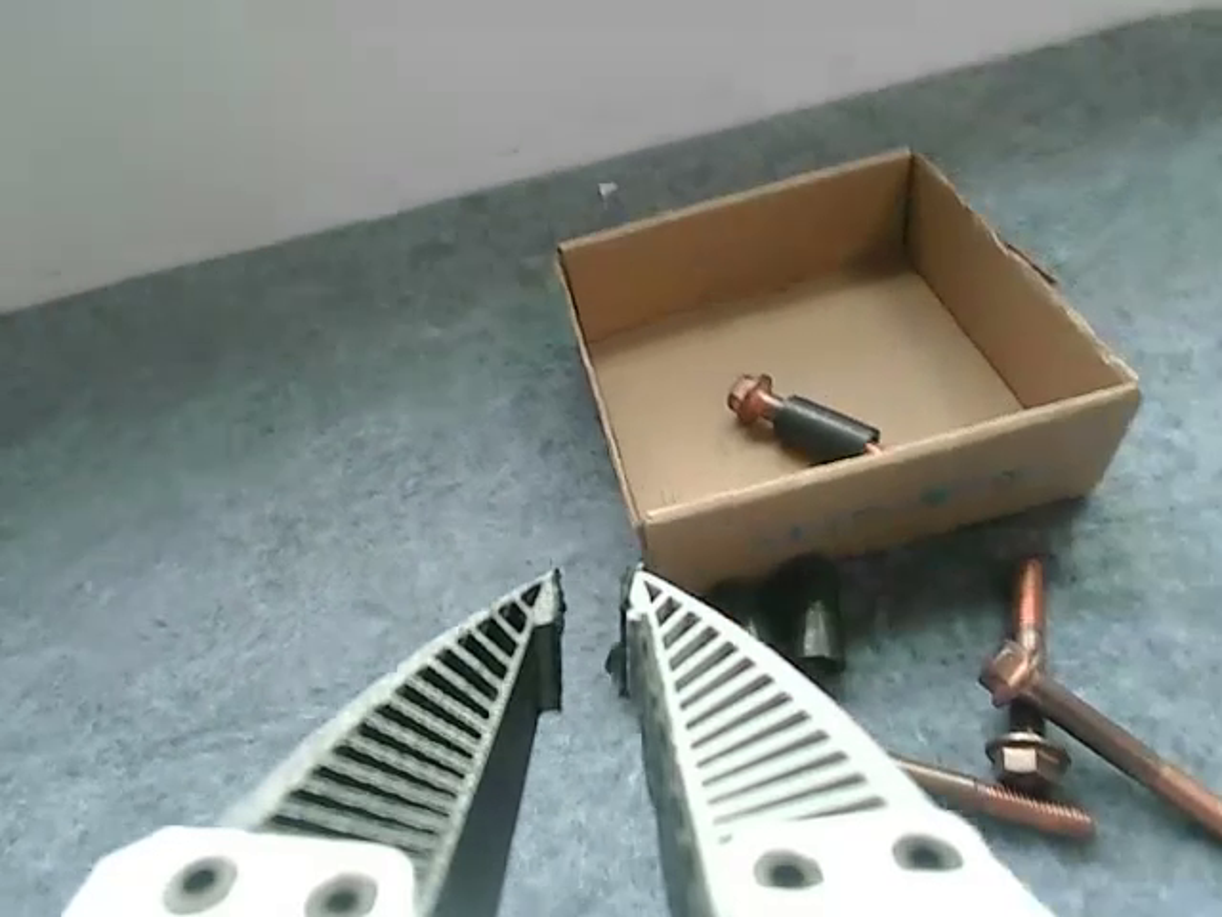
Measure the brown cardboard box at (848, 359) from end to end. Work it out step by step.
Physical size ≈ 16.8 cm
Opposite edges: (603, 426), (1062, 302)
Apparent size = √((1062 - 603)² + (426 - 302)²) = 475 px
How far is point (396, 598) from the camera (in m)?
0.310
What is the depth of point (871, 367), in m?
0.343
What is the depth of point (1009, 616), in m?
0.267
